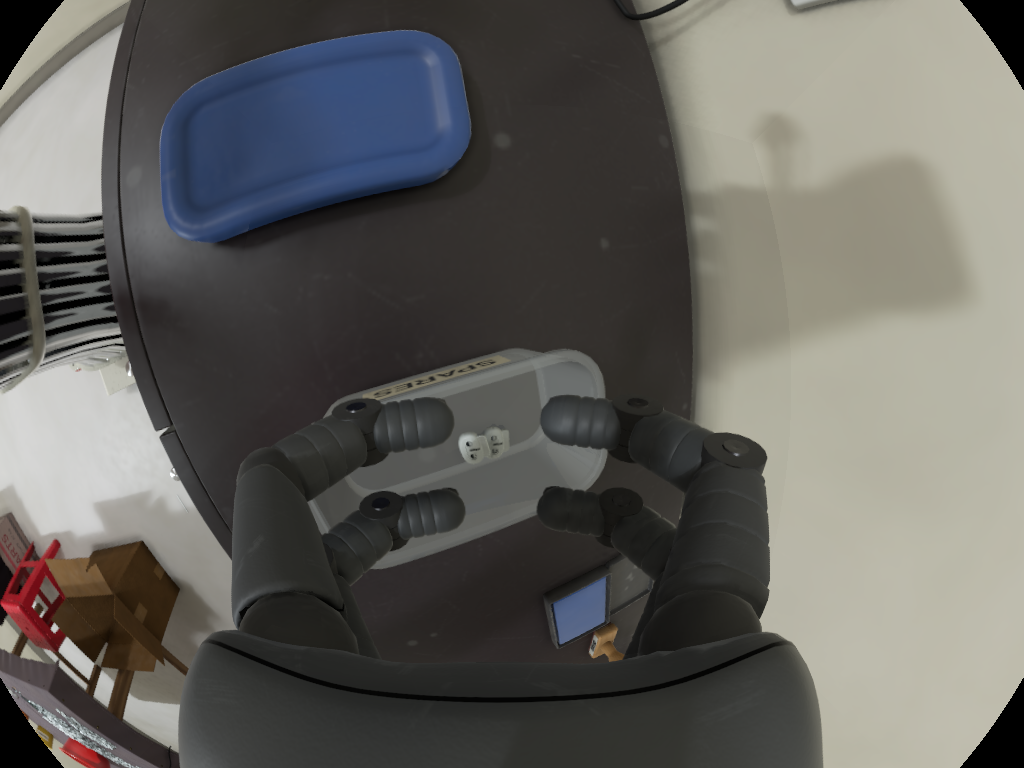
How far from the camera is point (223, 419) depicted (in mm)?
164

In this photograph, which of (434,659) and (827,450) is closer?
(827,450)

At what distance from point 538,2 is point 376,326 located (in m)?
0.27

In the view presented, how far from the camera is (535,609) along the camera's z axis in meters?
0.31

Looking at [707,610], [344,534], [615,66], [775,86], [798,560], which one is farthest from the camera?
[798,560]

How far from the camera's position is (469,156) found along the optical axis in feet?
0.59

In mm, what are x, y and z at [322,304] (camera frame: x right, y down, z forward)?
(-104, -44, 173)

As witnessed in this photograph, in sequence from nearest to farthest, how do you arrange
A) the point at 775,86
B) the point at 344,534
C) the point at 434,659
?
the point at 344,534 < the point at 775,86 < the point at 434,659

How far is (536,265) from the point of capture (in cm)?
21.4

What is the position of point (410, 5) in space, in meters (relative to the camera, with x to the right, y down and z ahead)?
(-0.065, -0.242, 0.127)

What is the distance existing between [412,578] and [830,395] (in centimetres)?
34.5

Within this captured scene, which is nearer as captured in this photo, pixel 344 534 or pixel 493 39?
pixel 344 534

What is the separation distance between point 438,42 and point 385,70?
0.110ft

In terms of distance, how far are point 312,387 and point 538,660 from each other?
417mm

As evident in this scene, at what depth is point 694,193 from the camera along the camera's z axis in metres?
0.24

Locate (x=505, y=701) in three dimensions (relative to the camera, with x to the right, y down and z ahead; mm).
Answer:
(-1, 28, 23)

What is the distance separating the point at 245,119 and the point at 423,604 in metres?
0.36

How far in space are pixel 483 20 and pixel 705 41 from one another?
0.17 meters

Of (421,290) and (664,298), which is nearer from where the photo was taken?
(421,290)

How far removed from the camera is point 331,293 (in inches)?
6.83

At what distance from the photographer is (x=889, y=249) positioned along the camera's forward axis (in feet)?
0.37

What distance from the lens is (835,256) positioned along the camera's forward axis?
15.2 cm

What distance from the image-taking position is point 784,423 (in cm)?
22.7
